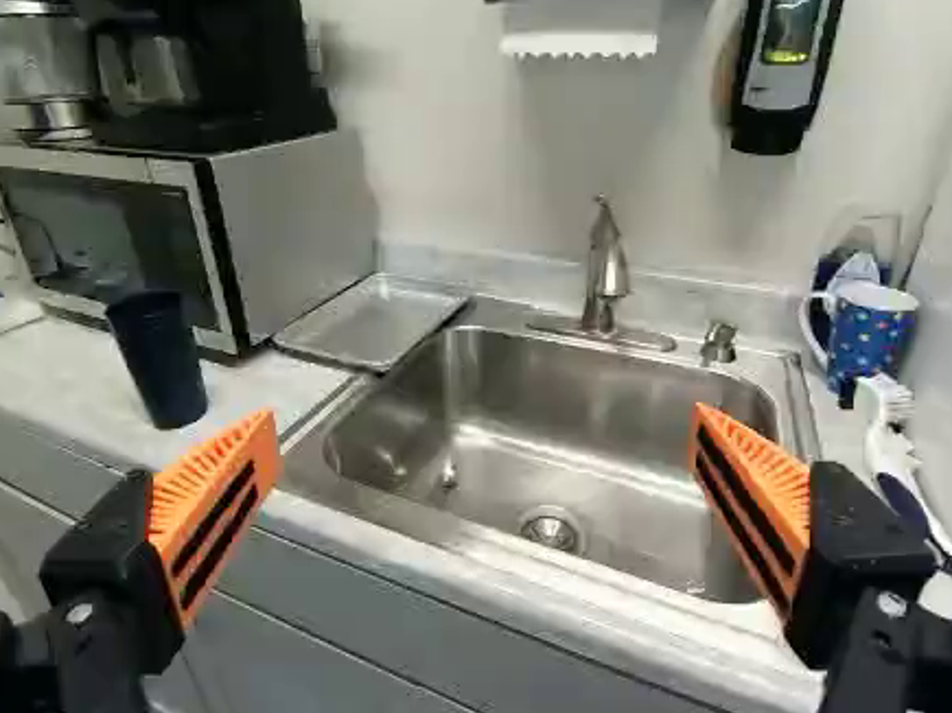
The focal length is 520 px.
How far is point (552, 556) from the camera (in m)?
0.49
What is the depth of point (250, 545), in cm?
58.4
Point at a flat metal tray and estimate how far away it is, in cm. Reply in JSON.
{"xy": [373, 320], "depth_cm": 89.5}
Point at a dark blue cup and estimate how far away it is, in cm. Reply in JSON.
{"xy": [156, 357], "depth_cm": 61.2}
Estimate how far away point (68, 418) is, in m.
0.69
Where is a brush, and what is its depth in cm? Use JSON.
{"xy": [900, 466], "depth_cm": 55.3}
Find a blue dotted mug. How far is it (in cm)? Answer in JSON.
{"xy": [872, 329], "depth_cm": 64.4}
